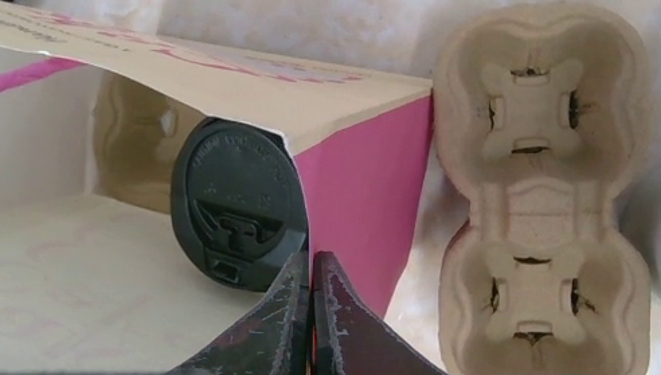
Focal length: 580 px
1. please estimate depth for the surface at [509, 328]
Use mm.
Somewhere near 348 mm.
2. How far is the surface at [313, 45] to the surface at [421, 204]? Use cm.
They're about 13.0 cm apart.
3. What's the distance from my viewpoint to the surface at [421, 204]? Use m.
The surface at [421, 204] sits about 0.384 m away.
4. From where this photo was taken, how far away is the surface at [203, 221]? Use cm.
Somewhere near 28.0 cm.
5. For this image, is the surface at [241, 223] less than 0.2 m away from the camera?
No.
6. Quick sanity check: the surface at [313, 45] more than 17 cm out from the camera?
Yes.
